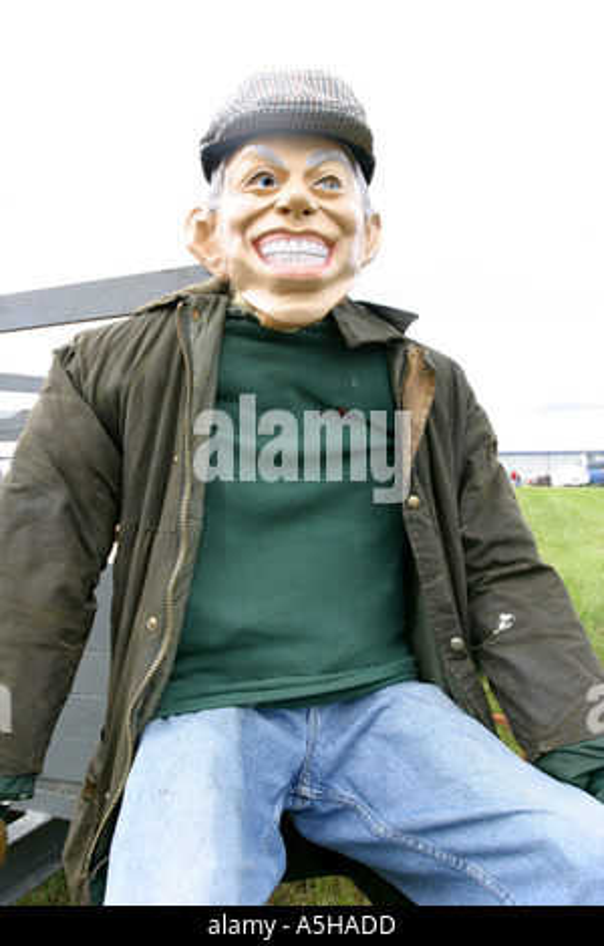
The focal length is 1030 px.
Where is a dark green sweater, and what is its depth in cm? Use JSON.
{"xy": [294, 530], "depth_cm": 127.8}
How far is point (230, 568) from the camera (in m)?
1.254
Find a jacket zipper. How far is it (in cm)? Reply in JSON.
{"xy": [170, 588], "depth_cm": 121.6}
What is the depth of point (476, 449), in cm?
142.1
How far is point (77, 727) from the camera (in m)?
1.680
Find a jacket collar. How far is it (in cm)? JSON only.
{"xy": [345, 314], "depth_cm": 138.3}
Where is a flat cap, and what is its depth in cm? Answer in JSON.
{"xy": [290, 115], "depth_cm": 128.7}
